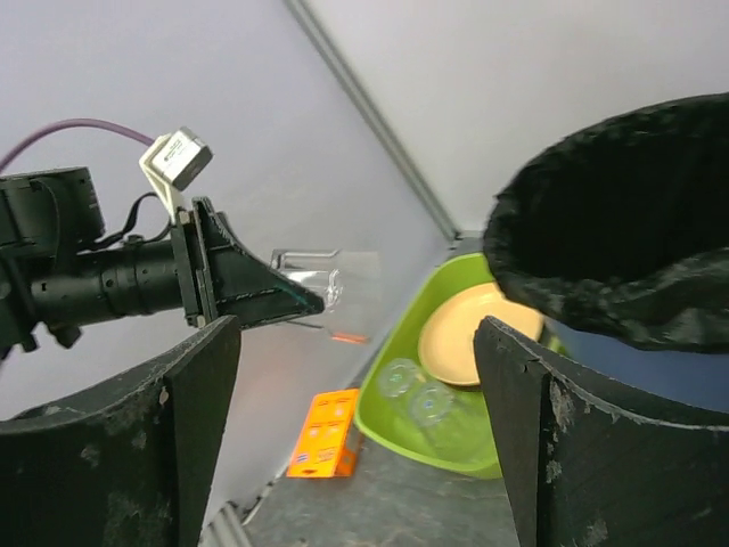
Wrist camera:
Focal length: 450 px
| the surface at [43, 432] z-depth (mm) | 61 |
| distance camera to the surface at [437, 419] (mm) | 562 |
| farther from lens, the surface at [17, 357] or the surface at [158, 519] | surface at [17, 357] |
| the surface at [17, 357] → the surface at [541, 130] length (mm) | 837 |
